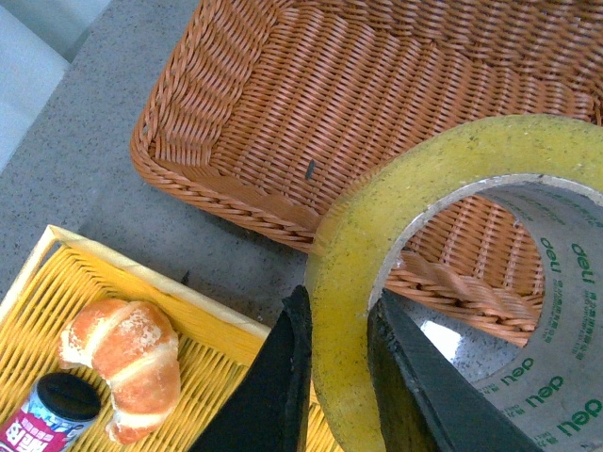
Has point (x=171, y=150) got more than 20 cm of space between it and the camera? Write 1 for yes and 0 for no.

1

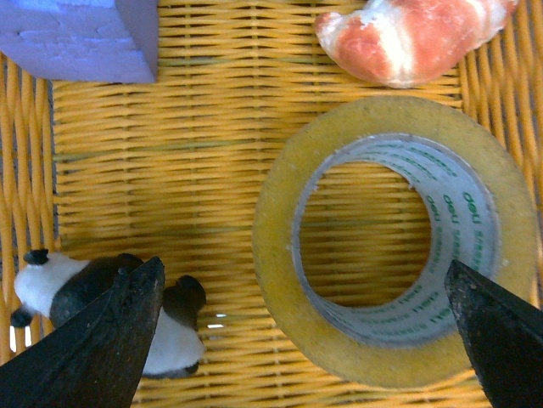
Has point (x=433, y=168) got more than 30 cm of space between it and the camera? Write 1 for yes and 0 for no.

0

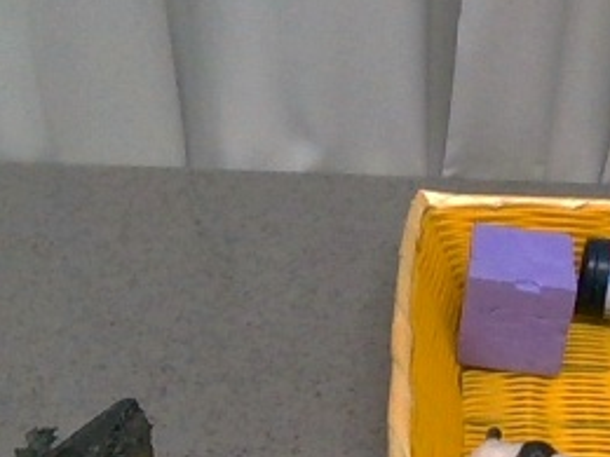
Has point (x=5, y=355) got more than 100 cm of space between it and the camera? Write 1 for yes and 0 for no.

0

